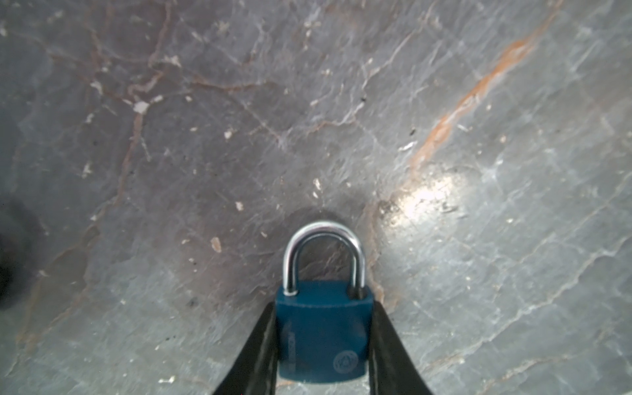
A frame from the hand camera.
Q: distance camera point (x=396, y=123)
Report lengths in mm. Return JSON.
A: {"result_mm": 80}
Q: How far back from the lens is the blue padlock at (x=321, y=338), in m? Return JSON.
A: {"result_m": 0.077}
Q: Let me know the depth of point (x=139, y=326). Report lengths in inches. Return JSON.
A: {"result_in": 4.0}
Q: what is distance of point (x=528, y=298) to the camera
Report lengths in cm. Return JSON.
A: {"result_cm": 9.5}
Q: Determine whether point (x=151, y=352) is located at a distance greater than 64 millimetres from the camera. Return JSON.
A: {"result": true}
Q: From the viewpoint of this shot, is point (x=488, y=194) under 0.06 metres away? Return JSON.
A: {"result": false}
